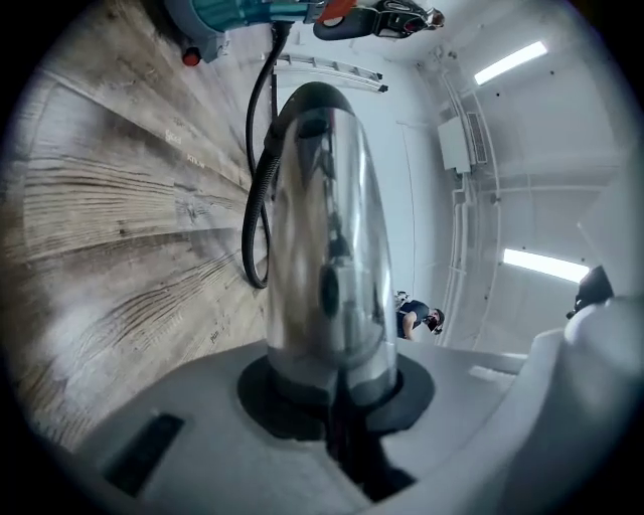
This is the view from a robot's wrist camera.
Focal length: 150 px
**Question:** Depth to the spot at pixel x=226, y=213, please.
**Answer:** 47.7 cm from the camera.

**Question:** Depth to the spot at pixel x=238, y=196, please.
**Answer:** 58.9 cm from the camera.

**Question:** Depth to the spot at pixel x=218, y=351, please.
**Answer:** 31.0 cm from the camera.

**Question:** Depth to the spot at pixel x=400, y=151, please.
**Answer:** 202.6 cm from the camera.

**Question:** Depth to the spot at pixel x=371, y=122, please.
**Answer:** 187.4 cm from the camera.

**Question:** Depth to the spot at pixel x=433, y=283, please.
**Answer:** 257.2 cm from the camera.

